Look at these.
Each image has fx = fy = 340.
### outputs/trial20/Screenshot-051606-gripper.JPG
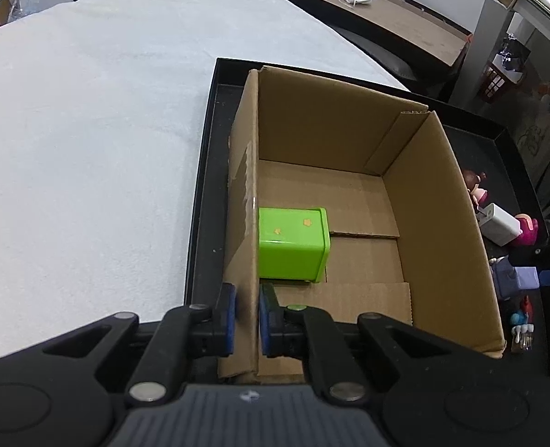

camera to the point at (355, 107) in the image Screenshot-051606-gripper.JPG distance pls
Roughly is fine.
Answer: About 10 inches
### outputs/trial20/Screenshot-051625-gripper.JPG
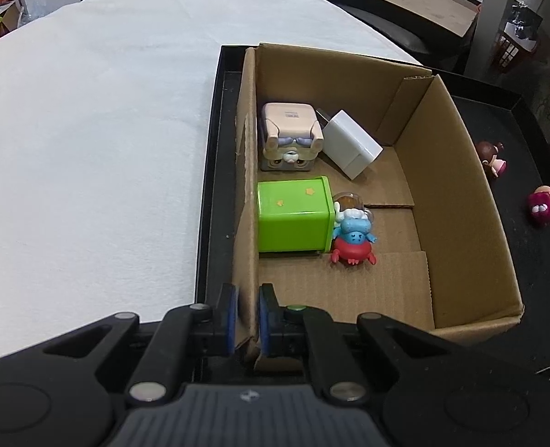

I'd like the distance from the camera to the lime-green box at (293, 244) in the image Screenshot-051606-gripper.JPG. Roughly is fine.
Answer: About 8 inches
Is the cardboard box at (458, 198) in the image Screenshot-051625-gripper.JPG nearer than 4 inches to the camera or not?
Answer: No
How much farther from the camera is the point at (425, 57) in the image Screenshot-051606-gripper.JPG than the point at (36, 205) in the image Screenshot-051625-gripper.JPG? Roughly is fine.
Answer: 10 inches
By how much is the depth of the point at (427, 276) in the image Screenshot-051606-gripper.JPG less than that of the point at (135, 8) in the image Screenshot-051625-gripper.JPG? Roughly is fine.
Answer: 7 inches
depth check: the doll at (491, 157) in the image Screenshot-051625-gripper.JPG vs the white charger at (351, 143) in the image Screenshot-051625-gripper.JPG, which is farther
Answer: The doll
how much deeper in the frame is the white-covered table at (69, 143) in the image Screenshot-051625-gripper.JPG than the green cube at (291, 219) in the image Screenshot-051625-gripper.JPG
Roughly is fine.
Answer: About 3 inches
